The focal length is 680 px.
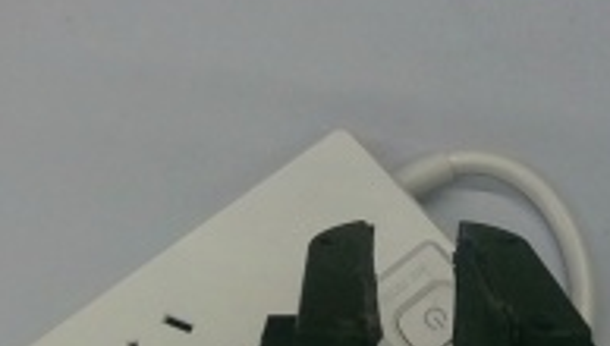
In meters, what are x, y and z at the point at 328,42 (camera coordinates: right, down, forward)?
(0.009, -0.045, 0.244)

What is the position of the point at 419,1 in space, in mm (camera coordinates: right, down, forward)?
(42, -61, 250)

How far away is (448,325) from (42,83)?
162mm

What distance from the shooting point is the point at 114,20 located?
25.4 centimetres

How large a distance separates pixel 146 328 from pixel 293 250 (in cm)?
4.3

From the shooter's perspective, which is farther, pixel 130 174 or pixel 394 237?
pixel 130 174

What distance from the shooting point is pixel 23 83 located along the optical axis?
244 millimetres

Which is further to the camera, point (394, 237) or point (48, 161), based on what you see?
point (48, 161)

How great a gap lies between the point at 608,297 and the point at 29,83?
202 mm

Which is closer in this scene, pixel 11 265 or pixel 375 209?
pixel 375 209

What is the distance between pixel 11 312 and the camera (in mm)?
208

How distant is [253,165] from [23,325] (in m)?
0.085

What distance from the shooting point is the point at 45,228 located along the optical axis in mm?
220

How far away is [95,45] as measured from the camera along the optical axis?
250 mm

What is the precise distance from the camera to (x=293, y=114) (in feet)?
0.761

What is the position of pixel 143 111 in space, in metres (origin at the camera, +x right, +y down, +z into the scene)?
(-0.054, -0.020, 0.236)

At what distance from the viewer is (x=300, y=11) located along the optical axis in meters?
0.251

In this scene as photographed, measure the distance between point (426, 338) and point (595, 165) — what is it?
92mm

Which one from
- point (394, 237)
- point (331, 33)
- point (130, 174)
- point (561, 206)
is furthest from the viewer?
point (331, 33)

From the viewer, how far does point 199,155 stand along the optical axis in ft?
0.746

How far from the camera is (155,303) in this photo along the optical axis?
0.179 metres

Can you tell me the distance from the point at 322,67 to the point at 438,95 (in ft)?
0.135

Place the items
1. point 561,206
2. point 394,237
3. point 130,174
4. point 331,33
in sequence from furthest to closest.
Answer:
1. point 331,33
2. point 130,174
3. point 561,206
4. point 394,237
